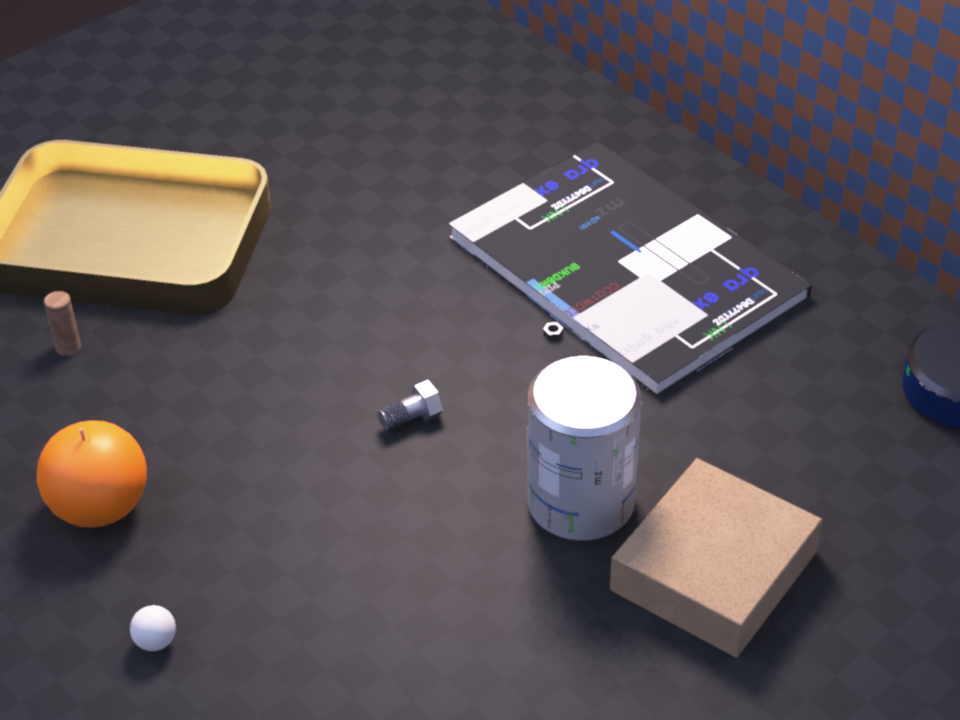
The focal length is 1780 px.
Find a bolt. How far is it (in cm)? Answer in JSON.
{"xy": [413, 406], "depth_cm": 128.0}
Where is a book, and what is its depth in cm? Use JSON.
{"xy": [630, 266], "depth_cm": 139.2}
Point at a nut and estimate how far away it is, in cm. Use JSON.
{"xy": [553, 334], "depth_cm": 135.0}
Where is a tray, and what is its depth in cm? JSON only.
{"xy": [130, 226], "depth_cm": 145.6}
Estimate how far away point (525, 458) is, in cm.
126.7
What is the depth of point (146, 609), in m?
1.140
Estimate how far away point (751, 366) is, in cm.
133.1
